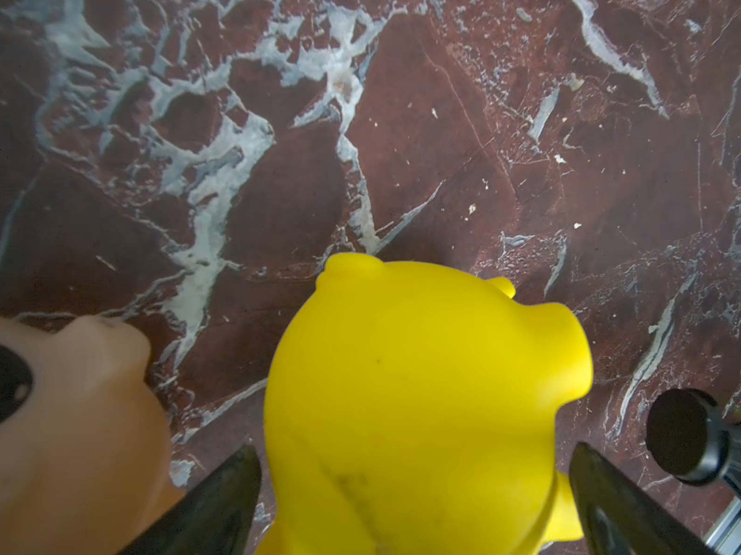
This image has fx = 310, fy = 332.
Which way must you shift to be aligned with the peach rounded plastic piggy bank near 69,485: left or right?

Left

